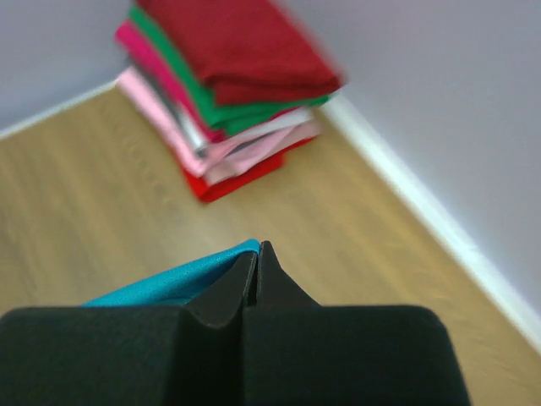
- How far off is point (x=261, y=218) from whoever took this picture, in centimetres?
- 52 centimetres
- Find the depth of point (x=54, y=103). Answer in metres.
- 0.61 metres
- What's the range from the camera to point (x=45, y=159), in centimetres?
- 54 centimetres
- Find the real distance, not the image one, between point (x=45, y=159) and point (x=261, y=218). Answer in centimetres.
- 37 centimetres
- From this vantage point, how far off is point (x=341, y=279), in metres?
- 0.49 metres
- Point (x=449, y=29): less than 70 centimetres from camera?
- yes
